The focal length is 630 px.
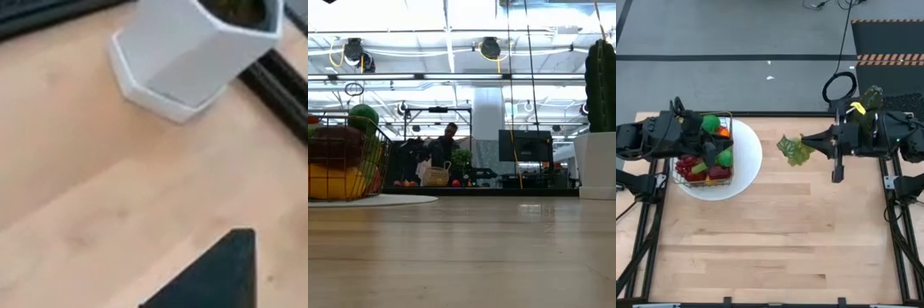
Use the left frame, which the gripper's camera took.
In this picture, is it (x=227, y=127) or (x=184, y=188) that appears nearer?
(x=184, y=188)

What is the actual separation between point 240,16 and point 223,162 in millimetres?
153

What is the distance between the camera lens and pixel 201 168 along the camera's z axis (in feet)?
2.10

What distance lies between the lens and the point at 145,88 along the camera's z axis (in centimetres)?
64.5

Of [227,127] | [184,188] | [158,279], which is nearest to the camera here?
[158,279]

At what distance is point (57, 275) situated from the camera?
0.51m

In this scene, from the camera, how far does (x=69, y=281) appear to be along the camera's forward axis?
1.667ft

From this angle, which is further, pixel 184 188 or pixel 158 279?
pixel 184 188

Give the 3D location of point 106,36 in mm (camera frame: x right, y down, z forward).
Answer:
(-48, -127, 700)

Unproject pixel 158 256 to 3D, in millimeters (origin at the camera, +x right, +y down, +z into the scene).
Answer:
(6, 89, 555)

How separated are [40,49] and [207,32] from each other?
0.580 feet

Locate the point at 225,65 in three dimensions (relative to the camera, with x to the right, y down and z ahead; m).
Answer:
(0.069, -0.085, 0.603)

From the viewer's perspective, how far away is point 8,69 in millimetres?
612

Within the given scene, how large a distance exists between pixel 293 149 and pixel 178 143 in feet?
0.51

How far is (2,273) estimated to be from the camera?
49.0 centimetres

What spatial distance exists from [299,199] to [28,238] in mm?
299

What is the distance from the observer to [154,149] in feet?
2.07

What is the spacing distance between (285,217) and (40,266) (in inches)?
10.48

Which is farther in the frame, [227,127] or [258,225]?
[227,127]

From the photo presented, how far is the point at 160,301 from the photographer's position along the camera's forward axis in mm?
79

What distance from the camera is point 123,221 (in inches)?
22.20

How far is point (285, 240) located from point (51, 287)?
246 mm

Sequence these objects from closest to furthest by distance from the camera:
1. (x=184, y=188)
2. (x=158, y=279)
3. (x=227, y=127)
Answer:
1. (x=158, y=279)
2. (x=184, y=188)
3. (x=227, y=127)
